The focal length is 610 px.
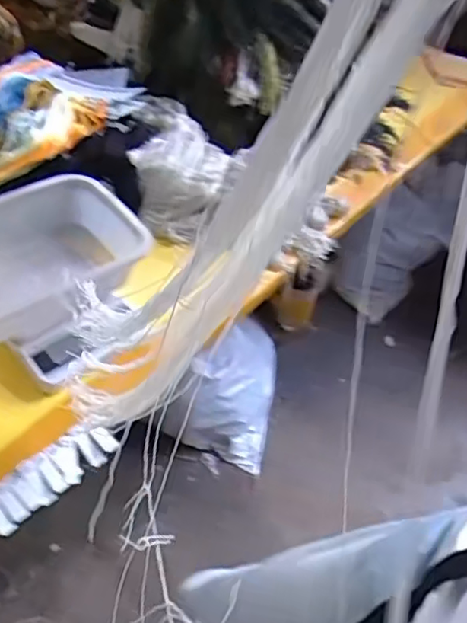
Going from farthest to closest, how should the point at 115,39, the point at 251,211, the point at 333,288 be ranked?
the point at 333,288 > the point at 115,39 > the point at 251,211

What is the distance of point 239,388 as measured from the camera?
1.417m

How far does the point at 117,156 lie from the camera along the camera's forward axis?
90.8cm

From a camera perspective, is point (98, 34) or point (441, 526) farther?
point (98, 34)

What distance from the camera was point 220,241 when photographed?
1.319 feet

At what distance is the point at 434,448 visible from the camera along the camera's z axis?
1539mm

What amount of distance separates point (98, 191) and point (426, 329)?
1.306 metres

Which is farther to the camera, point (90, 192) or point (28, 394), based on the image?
point (90, 192)

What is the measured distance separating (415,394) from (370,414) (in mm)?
156

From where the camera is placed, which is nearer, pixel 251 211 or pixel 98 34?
pixel 251 211

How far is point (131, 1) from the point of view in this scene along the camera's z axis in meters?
1.067

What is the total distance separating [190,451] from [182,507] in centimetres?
13.3

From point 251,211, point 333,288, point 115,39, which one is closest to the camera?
point 251,211

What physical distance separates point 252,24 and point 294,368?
0.865 meters

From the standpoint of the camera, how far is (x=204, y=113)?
1104mm

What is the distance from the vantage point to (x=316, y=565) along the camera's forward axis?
1.883ft

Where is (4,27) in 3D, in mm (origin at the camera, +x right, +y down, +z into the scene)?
(-451, -559, 1125)

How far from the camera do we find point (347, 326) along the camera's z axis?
1.806 meters

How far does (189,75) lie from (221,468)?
2.787ft

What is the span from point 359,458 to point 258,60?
94.7cm

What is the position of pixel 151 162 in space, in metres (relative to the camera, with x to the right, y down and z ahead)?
(-0.125, -0.226, 0.900)

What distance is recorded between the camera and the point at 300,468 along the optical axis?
1.456m

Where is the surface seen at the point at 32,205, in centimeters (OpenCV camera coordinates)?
(-27.4, -14.5, 79.1)
